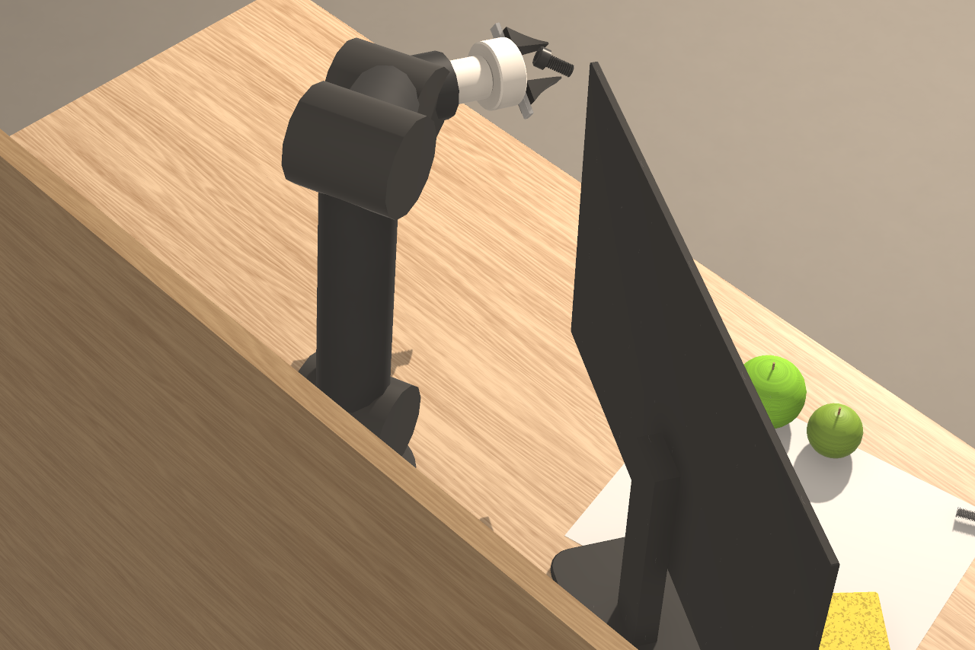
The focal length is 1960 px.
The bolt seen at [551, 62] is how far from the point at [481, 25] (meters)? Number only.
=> 1.55
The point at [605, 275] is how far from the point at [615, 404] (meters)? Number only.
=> 0.14
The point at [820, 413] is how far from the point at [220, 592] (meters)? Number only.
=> 0.73
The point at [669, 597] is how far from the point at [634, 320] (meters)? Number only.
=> 0.34
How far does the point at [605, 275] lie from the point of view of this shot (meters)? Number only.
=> 1.95
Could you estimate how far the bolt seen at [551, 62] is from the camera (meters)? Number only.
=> 2.26
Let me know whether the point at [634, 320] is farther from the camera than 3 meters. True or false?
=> false
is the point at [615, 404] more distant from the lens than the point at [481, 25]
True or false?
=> false
